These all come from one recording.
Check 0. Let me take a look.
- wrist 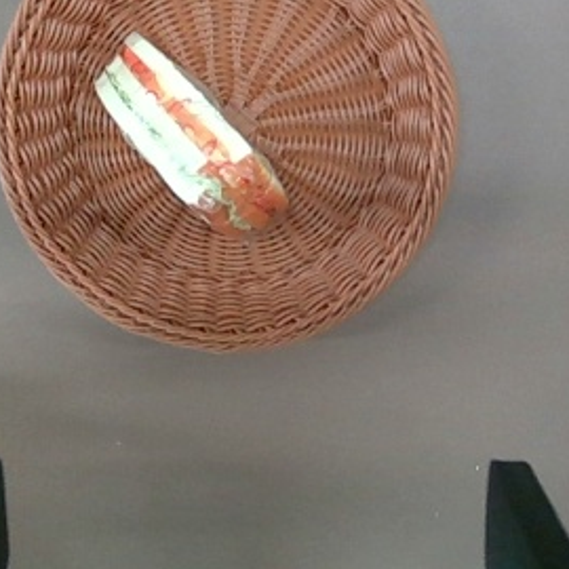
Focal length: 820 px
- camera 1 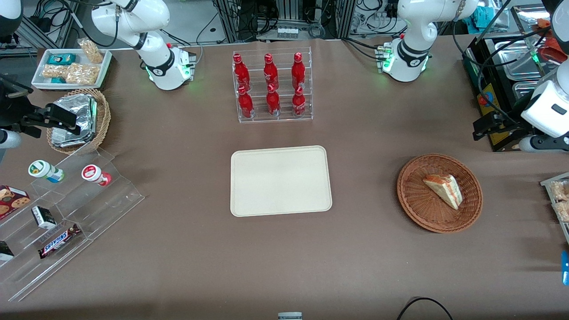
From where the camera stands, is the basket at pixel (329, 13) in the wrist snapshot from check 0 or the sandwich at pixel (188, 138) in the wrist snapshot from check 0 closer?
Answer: It looks like the sandwich is nearer.
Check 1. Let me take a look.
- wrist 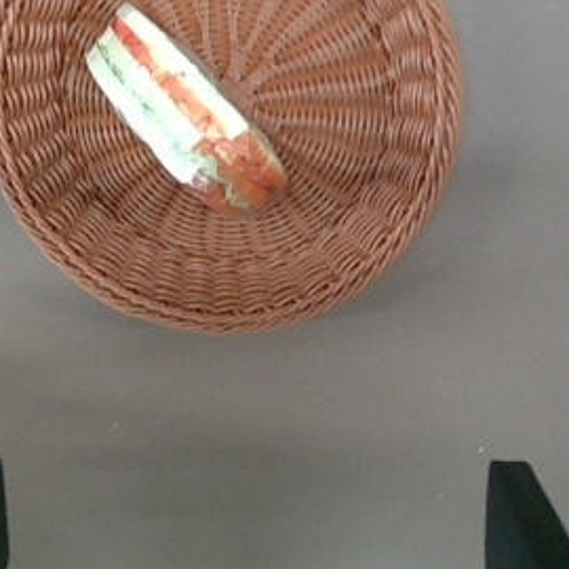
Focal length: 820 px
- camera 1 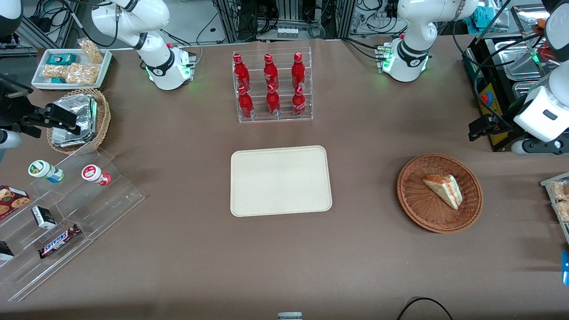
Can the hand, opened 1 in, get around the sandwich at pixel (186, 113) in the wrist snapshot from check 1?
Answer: no
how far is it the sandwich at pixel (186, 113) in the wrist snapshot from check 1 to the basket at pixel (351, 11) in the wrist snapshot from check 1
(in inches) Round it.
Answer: Roughly 6 in in a straight line.
